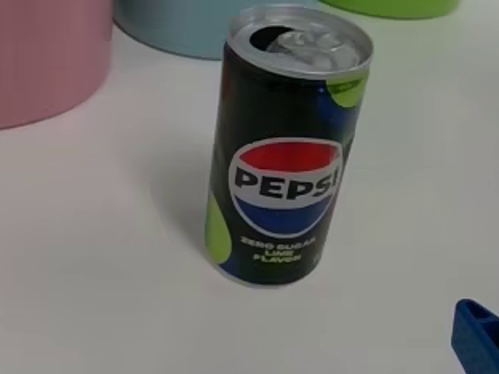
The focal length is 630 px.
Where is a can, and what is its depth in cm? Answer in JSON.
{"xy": [290, 99], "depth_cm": 20.7}
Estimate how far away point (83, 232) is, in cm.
27.9
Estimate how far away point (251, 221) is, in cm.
24.1
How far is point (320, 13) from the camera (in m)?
0.239
